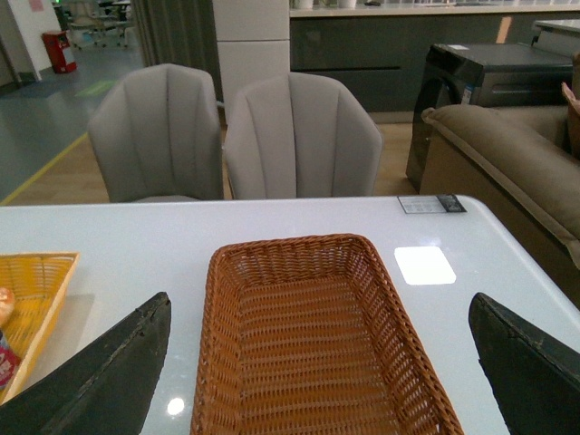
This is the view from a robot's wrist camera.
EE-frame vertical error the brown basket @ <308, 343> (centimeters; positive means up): -31
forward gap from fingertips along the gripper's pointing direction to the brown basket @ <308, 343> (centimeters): 26
